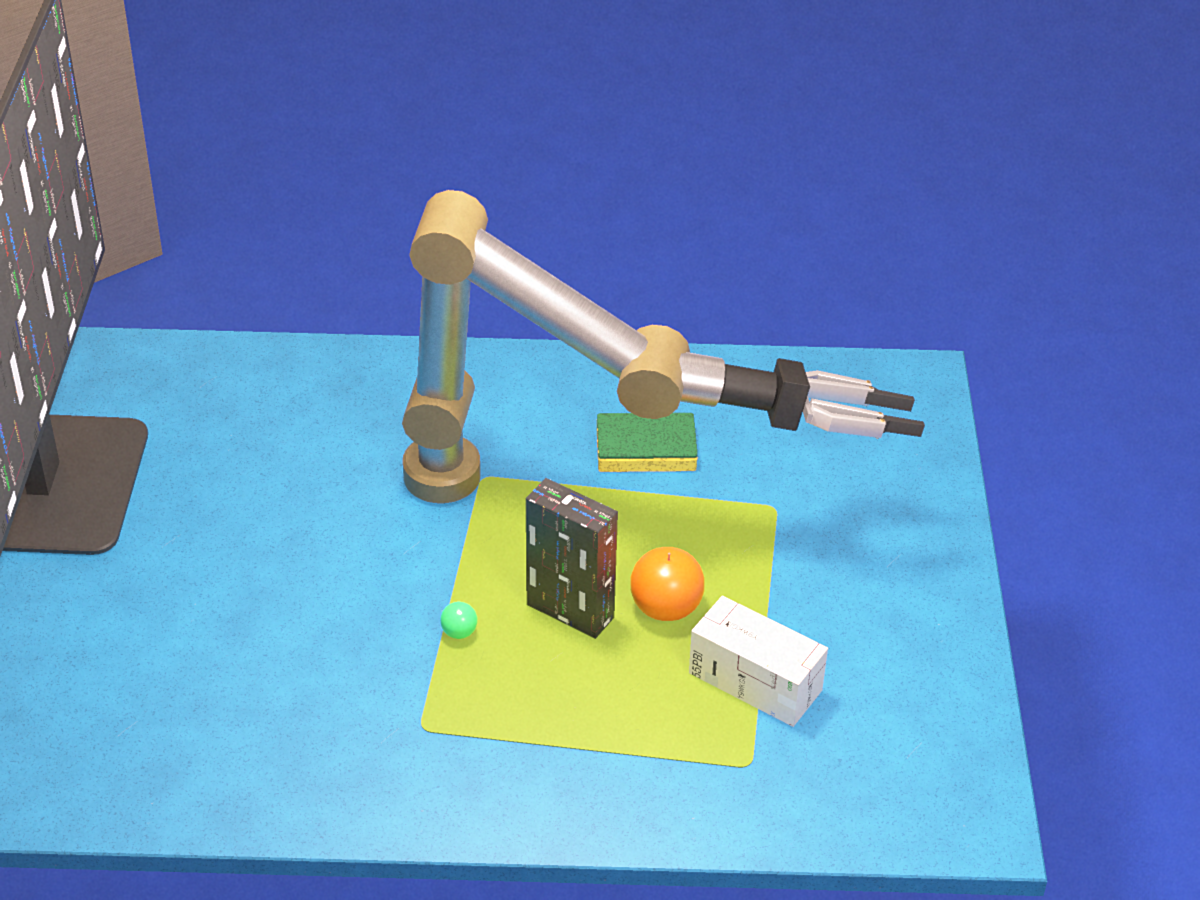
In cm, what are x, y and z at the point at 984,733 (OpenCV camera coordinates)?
(39.8, 29.4, 222.9)

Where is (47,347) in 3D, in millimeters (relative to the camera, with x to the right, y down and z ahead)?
(-611, -113, 2379)

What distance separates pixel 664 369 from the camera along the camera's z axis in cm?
221.8

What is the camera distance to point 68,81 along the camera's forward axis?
241.9 cm

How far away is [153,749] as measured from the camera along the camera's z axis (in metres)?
2.195

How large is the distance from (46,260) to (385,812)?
72.6 cm

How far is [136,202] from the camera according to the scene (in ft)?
12.185

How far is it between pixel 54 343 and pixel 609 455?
63.9 centimetres

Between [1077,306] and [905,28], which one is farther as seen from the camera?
[905,28]

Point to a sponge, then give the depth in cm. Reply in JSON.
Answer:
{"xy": [646, 443], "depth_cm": 250.1}

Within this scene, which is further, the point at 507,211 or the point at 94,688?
the point at 507,211

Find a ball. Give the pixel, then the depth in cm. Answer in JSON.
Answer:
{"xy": [458, 620], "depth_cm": 228.2}

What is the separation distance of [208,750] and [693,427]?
0.691 meters

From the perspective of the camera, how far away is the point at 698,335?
3685 millimetres

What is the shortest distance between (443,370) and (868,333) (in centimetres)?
150.2

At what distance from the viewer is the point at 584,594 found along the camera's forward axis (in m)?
2.275

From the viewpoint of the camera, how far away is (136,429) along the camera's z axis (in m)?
2.529

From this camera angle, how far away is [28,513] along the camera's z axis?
2.424 m

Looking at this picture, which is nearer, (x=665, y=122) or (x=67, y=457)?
(x=67, y=457)
